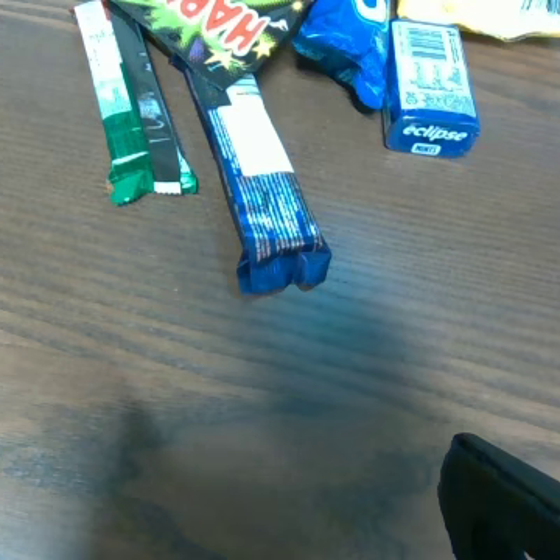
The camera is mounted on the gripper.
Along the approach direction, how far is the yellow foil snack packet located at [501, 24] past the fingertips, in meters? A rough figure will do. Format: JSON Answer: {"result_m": 0.24}
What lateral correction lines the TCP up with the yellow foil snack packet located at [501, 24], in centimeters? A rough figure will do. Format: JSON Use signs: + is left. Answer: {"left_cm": -16}
